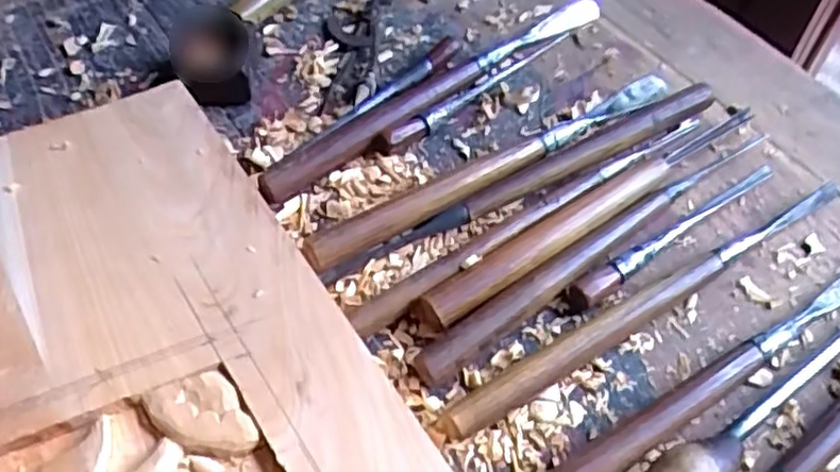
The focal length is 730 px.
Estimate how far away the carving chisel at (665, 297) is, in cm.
36.2
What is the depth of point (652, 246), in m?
0.383
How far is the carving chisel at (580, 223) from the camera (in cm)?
39.2
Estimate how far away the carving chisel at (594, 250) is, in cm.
38.0
